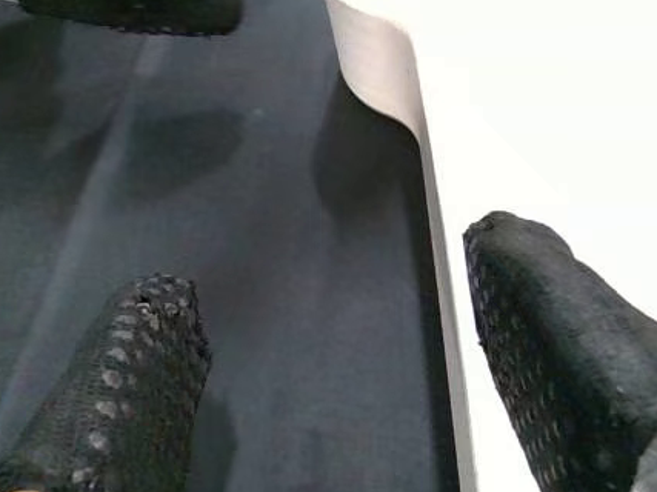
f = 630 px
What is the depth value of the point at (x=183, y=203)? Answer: 22.6 cm.
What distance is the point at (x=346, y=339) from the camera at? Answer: 19.5 cm.
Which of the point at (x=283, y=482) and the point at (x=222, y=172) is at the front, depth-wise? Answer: The point at (x=283, y=482).
